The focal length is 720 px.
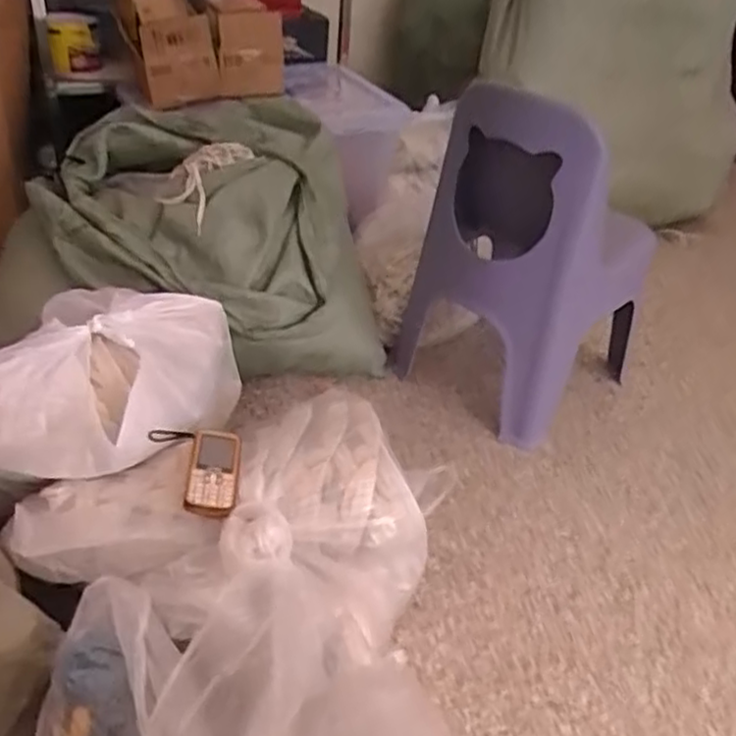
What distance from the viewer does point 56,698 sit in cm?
66.7

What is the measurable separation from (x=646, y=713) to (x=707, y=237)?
140.3 cm

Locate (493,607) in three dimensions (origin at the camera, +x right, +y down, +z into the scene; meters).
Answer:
(0.173, 0.331, 0.994)

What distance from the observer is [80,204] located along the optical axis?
1191 millimetres

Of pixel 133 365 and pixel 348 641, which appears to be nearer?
pixel 348 641

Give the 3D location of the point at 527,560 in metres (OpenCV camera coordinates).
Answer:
(0.234, 0.283, 1.058)

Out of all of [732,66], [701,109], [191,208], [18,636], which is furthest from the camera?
[732,66]

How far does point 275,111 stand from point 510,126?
1.562 feet

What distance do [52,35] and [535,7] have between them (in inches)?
41.96

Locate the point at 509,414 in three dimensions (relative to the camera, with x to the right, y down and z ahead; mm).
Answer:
(248, 82, 1262)

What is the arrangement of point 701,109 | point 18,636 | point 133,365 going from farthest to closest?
point 701,109
point 133,365
point 18,636

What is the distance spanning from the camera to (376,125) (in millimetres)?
1383

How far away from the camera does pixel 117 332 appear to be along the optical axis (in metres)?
0.88

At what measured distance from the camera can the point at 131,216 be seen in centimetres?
117.6

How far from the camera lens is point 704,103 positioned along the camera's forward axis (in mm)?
1761

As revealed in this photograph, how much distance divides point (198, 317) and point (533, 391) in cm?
61.0

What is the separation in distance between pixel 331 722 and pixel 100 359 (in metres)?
0.50

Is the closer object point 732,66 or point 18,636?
point 18,636

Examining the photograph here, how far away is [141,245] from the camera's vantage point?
3.827 ft

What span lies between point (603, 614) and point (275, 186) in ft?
2.65

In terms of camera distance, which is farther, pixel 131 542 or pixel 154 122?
pixel 154 122

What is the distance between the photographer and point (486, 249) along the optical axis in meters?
1.35

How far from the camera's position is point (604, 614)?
3.296 ft
